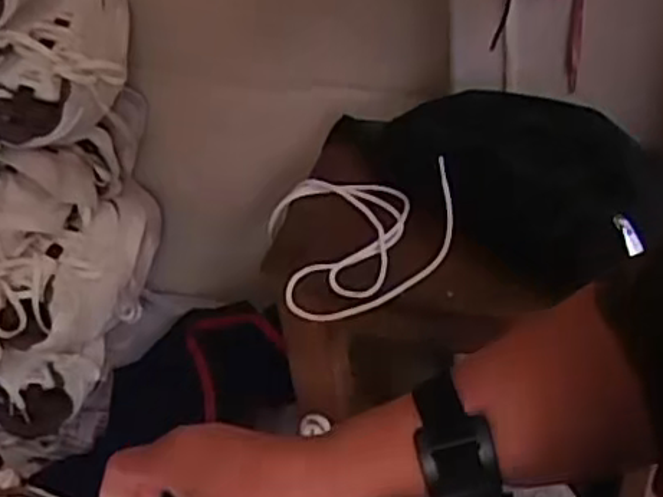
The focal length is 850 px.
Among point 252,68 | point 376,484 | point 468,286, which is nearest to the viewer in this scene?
point 376,484

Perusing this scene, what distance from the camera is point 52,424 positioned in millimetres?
999

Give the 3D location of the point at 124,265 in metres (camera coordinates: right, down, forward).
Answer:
(-0.229, 0.018, 0.950)

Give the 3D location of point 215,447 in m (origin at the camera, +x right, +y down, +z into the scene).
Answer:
(-0.058, 0.099, 0.428)

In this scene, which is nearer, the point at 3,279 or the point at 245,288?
the point at 3,279

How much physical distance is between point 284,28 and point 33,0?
28.5 cm

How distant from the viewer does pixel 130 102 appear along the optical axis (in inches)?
38.08

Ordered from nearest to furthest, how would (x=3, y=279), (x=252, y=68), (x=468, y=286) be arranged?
(x=468, y=286)
(x=3, y=279)
(x=252, y=68)

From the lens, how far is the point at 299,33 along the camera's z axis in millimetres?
1042

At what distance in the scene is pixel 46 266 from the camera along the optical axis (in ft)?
3.019

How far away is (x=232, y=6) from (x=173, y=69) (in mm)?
114

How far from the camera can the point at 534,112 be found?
0.663 m

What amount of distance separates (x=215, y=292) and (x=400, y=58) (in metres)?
0.406

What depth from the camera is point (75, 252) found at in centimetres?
93.5

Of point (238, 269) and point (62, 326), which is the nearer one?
point (62, 326)

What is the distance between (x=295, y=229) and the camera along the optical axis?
685mm

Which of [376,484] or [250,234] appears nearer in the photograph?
[376,484]

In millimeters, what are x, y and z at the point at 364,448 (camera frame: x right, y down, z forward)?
(16, 97, 412)

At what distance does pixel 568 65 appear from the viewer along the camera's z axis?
0.720m

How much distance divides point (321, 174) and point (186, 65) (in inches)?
14.41

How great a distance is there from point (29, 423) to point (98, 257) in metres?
0.214

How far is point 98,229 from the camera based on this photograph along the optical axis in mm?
953

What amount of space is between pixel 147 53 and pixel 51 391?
0.408 meters
